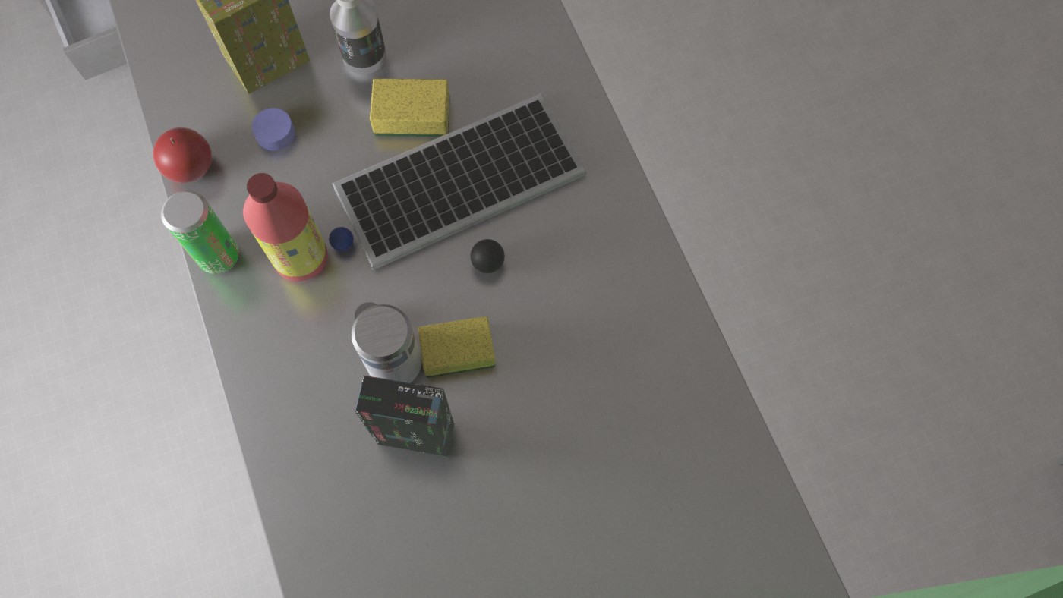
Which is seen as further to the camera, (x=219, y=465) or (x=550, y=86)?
(x=219, y=465)

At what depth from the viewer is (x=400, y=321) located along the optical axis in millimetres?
1064

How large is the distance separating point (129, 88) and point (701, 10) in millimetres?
1359

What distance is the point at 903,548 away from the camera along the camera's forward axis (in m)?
1.90

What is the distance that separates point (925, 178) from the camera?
7.148 ft

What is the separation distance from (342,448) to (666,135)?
1317mm

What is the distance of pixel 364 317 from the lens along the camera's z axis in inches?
41.96

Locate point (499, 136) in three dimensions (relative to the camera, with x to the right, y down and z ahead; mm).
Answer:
(-42, -212, 1264)

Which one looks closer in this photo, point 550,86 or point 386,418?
point 386,418

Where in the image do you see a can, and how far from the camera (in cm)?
(200, 231), 110.2 cm

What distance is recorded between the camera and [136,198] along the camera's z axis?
7.052 feet

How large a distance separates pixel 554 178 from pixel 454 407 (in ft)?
1.06

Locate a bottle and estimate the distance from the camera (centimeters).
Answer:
(284, 228), 108.0 centimeters

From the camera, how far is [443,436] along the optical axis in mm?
1056

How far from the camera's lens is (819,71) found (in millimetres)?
2274

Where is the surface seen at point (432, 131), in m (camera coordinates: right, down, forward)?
(-0.130, -0.219, 1.269)

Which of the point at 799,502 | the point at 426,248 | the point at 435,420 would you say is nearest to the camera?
the point at 435,420

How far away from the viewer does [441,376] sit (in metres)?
1.17

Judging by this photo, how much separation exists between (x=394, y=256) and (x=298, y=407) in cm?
21.7
